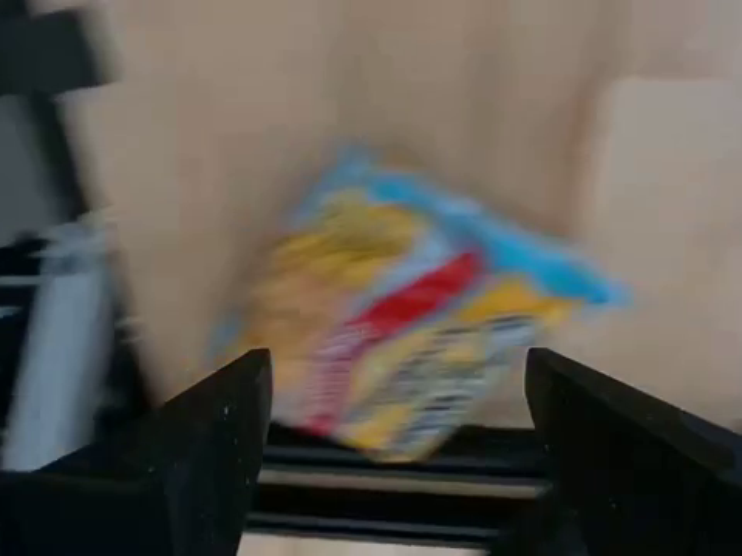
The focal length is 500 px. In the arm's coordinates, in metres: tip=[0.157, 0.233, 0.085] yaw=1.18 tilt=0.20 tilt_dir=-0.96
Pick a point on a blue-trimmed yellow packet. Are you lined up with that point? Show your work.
Blue-trimmed yellow packet: at (408, 325)
Going straight down, the gripper lands at: (410, 244)
Gap right in the picture ≈ 0.001 m
Gap up in the picture ≈ -0.031 m
Picture right, in the arm's axes = (cos(yaw), sin(yaw)) = (cos(1.18), sin(1.18)) = (0.381, 0.925)
Picture up, in the arm's axes = (-sin(yaw), cos(yaw)) = (-0.925, 0.381)
Move = gap right × picture right + gap up × picture up = 0.001 × (0.381, 0.925) + (-0.031) × (-0.925, 0.381) = (0.029, -0.011) m
Target = tip + move = (0.157, 0.233) + (0.029, -0.011) = (0.186, 0.222) m
Length of the move = √(0.029² + (-0.011)²) = 0.031 m
Lined up (within 0.02 m)? 0.031 ≥ 0.02, so no
